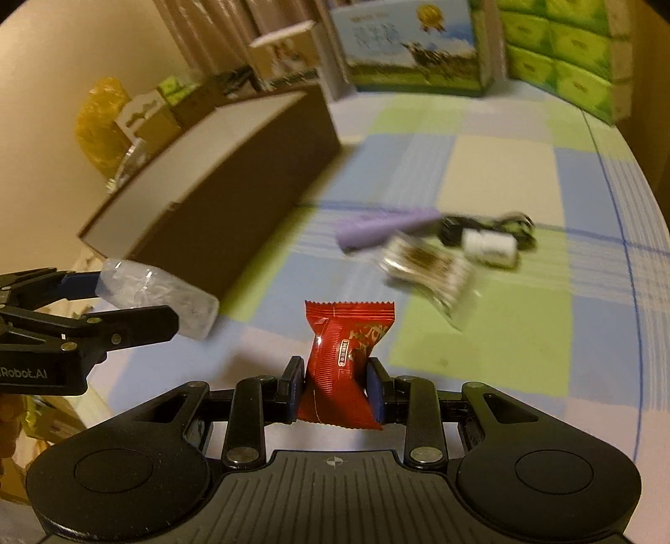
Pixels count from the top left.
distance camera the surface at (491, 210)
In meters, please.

0.300 m

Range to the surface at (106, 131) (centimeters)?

106.4 cm

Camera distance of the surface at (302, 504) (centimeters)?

4.4 cm

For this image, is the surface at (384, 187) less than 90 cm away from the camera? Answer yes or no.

Yes

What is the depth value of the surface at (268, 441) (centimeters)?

22.8 cm

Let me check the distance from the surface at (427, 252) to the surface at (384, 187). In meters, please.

0.145 m

